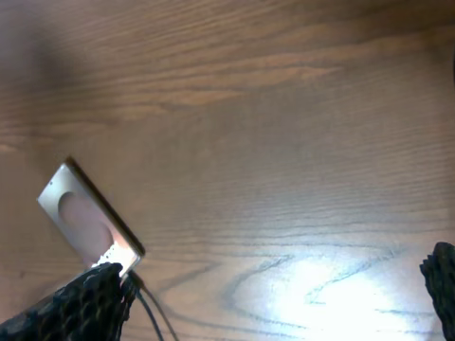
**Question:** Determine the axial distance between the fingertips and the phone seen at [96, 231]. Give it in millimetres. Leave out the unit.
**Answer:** 242

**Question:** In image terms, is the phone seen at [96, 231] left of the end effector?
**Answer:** Yes

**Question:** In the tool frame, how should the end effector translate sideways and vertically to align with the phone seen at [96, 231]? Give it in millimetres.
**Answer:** left: 209, down: 158

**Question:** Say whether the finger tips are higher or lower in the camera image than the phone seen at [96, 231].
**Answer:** Lower

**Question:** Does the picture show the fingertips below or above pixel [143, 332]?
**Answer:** Above

